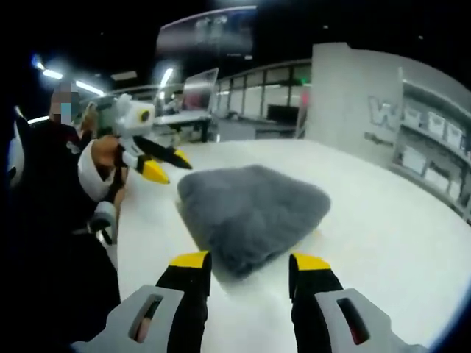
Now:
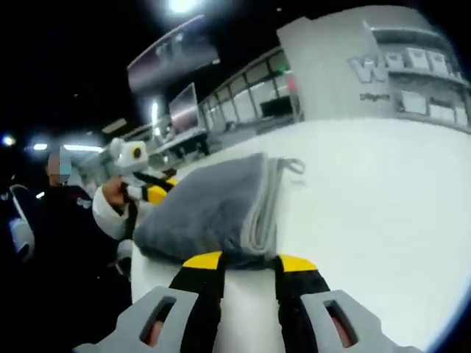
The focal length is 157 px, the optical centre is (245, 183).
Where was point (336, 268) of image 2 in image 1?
hidden
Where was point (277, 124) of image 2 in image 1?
[278, 131]
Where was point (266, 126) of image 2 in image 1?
[267, 129]
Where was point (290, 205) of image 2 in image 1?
hidden
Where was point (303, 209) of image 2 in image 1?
hidden
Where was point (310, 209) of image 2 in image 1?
hidden
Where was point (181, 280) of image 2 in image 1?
on the gripper
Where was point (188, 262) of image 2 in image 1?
on the gripper
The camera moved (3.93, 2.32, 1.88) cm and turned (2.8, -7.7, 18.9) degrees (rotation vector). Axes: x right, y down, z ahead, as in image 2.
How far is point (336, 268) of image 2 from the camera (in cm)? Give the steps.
Same point in image 1: hidden, so can't triangulate
Estimated depth ≈ 9.7 cm
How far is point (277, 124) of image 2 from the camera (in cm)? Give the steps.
Same point in image 1: (278, 131)
Lens distortion: small
With the camera's turn undone = (278, 131) rotated by (-2.8, 7.7, -18.9) degrees = (282, 126)
Shift in x = 282 − 277 = 5 px, too small to triangulate
Estimated depth ≈ 235.6 cm
